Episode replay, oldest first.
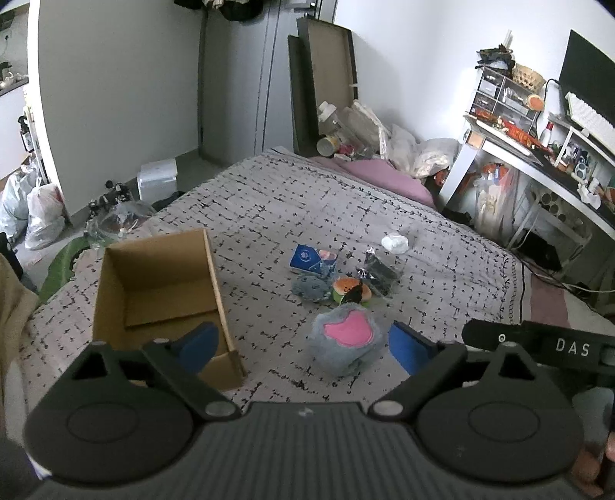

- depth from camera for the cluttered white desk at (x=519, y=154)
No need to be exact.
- 0.48 m
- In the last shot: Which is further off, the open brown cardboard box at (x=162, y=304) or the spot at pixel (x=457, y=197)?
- The spot at pixel (x=457, y=197)
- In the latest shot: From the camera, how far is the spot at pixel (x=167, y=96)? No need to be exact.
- 1.22 m
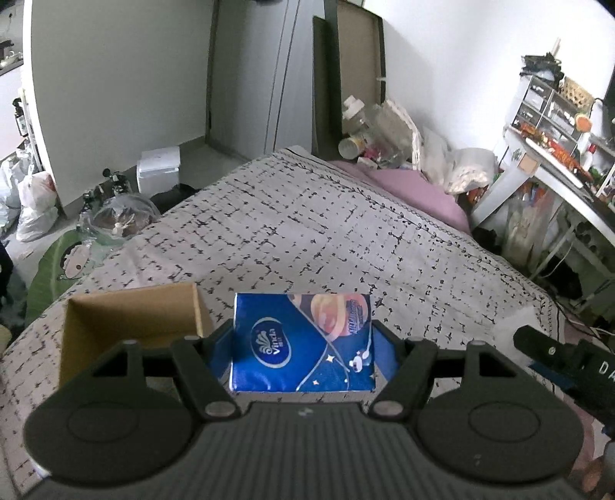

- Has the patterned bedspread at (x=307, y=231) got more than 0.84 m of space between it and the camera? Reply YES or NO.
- NO
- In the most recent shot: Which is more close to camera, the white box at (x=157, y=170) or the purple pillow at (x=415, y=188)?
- The purple pillow
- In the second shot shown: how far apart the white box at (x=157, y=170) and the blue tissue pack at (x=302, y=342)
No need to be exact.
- 1.21 m
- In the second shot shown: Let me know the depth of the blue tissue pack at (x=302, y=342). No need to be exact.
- 0.13 m
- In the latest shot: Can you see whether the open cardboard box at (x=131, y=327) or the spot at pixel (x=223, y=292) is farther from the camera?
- The spot at pixel (x=223, y=292)
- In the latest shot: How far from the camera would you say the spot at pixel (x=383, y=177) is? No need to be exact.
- 0.64 m
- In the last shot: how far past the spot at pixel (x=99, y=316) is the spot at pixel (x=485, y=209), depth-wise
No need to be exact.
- 0.37 m
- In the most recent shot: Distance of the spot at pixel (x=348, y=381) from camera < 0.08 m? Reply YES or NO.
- NO
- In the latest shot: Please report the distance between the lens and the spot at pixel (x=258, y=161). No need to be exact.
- 0.59 m
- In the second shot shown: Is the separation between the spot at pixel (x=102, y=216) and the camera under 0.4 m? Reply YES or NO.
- NO
